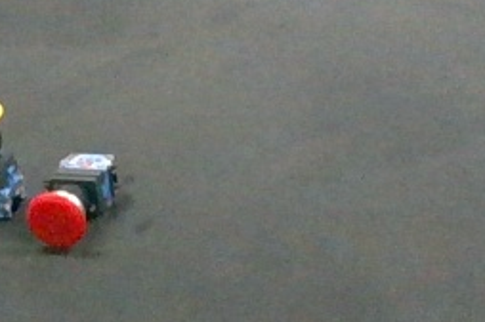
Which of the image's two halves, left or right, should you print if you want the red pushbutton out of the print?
right
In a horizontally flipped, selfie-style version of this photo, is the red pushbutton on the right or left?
right
